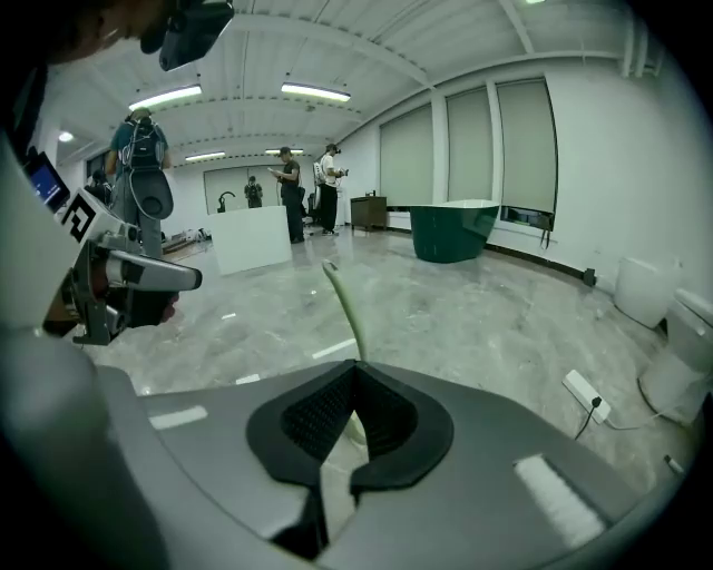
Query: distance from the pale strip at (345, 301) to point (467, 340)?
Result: Just about 0.618m.
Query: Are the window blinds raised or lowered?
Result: Mostly lowered
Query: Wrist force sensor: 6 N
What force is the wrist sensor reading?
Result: The wrist force sensor reads 6 N.
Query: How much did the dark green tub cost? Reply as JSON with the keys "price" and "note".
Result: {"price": null, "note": "The photo does not show what the tub cost, so I can't tell."}
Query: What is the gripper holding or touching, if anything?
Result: It seems to be holding a long, thin, pale, slightly curved object between its black pads.
